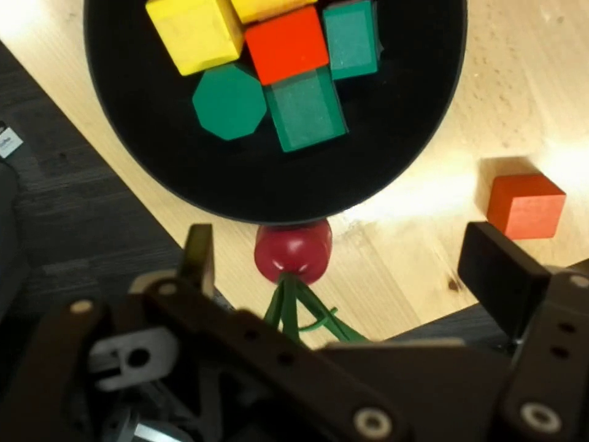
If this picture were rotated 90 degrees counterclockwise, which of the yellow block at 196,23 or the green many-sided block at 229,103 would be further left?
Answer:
the yellow block
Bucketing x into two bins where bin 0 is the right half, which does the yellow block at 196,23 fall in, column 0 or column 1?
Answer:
column 1
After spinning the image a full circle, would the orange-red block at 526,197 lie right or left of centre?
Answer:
right
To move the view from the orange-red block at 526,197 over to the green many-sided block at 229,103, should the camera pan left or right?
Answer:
left
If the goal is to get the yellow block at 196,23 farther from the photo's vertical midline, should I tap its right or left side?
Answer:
right
